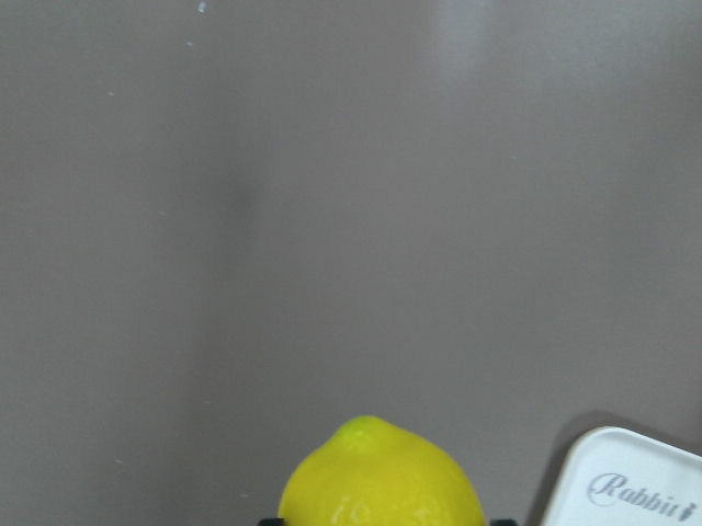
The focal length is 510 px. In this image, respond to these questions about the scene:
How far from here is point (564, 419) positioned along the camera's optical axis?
1.268ft

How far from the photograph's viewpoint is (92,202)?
36.3cm

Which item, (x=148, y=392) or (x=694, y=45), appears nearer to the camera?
(x=148, y=392)

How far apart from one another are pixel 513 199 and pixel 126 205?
0.283 metres

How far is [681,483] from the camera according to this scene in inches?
15.32

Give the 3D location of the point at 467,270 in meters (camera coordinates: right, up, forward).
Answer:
(0.087, -0.003, 0.381)

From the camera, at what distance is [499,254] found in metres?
0.383

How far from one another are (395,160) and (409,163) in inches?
0.43

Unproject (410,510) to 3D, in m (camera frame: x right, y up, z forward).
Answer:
(0.016, -0.066, 0.137)

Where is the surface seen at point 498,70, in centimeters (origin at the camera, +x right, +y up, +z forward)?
(11.0, 14.7, 38.3)

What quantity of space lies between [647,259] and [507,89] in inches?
6.64

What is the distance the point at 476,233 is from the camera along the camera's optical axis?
38.2 centimetres

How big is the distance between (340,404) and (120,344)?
0.539 feet

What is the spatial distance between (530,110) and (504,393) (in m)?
0.215

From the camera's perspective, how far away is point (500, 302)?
0.383 m

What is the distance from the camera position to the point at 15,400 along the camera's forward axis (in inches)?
14.17

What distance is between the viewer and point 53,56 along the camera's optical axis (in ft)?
1.184

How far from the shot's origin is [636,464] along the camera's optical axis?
0.387 m

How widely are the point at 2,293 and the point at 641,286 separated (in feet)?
1.540

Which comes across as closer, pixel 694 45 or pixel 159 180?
pixel 159 180
